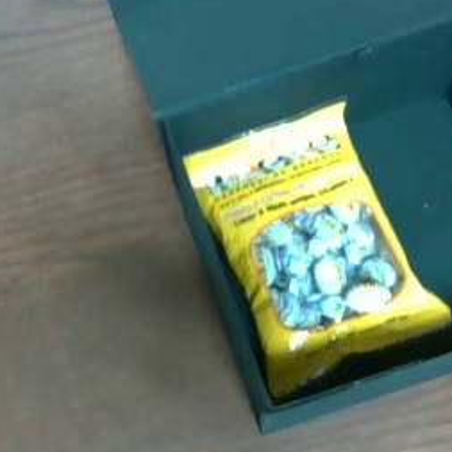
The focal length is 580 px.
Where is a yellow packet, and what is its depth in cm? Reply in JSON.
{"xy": [340, 301], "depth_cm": 33.6}
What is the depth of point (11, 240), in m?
0.418
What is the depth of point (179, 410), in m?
0.362
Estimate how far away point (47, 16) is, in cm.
48.0
